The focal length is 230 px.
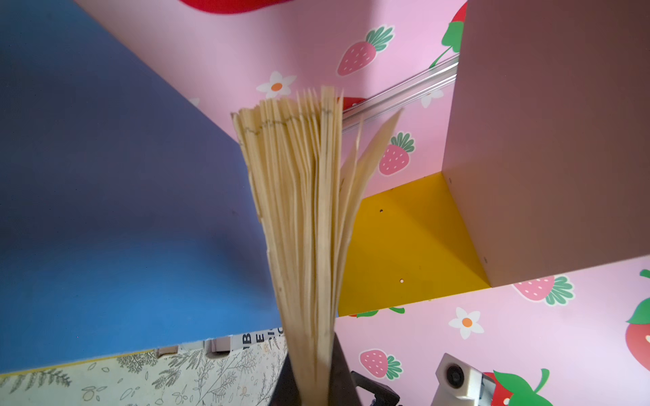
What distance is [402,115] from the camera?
20.02 inches

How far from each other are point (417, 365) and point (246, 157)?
617 millimetres

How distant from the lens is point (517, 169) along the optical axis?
18.8cm

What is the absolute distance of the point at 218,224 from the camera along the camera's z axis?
0.203m

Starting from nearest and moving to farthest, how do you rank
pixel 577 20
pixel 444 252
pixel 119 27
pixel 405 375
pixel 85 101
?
1. pixel 577 20
2. pixel 85 101
3. pixel 119 27
4. pixel 444 252
5. pixel 405 375

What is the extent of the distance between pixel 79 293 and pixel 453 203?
0.462 m

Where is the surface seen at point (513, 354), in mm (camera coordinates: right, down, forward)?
(400, 266, 457)

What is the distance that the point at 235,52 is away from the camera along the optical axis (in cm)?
26.7

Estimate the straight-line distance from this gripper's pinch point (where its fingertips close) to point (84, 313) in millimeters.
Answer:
108

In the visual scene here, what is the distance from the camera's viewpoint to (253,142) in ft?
0.240

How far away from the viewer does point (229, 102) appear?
35.5 centimetres

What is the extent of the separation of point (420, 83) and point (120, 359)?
0.622 m

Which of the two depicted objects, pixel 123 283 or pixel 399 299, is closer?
pixel 123 283

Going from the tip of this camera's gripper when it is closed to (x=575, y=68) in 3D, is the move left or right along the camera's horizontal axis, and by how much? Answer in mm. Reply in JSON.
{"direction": "right", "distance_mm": 133}

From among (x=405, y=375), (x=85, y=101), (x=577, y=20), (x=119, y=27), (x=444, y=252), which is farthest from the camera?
(x=405, y=375)

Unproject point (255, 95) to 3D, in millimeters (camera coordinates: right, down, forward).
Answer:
(-95, -175, 360)

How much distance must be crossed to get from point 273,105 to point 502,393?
67.7 cm

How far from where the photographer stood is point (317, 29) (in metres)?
0.280

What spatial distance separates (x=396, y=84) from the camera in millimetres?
479

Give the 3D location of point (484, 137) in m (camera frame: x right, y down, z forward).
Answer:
(0.166, -0.070, 0.223)

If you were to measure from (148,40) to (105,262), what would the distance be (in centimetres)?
20.6

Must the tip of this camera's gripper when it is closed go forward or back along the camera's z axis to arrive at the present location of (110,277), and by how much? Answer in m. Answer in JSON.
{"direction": "forward", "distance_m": 0.025}

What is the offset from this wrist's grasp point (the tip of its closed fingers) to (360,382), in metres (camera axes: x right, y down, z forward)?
(0.053, 0.134, 0.172)

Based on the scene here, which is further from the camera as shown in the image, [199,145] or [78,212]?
[199,145]

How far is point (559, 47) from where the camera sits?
122 millimetres

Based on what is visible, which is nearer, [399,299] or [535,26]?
[535,26]

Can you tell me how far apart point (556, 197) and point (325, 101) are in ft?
0.602
